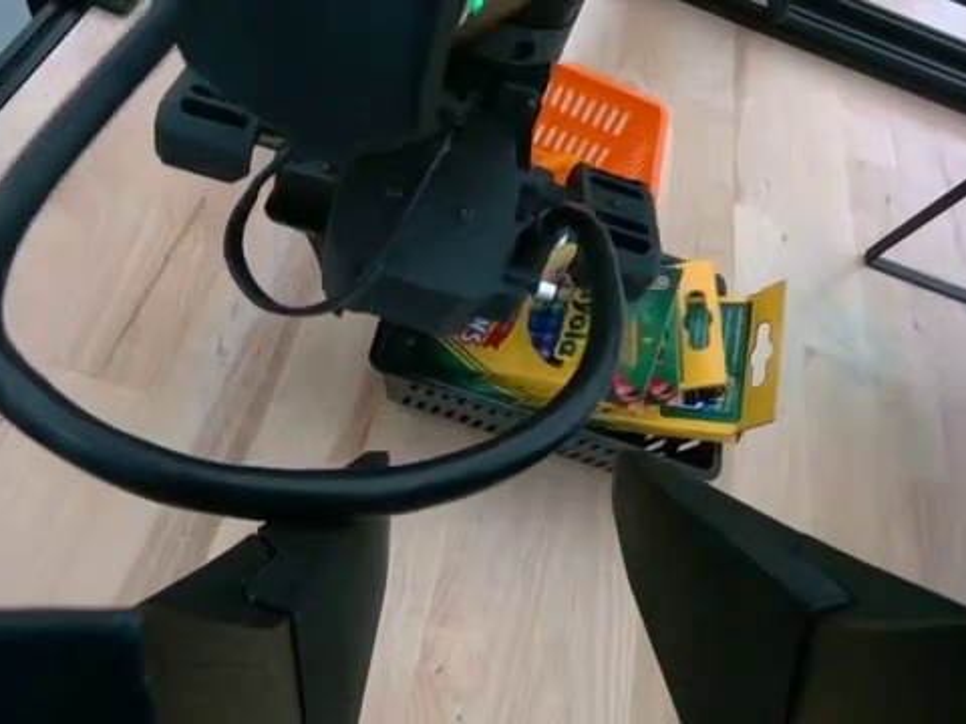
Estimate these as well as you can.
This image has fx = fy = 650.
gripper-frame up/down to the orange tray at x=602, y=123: Up by 2.2 in
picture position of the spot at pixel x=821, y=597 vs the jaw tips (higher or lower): Lower
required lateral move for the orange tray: Right
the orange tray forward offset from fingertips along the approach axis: 12.1 in
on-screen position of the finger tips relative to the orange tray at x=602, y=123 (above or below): Below
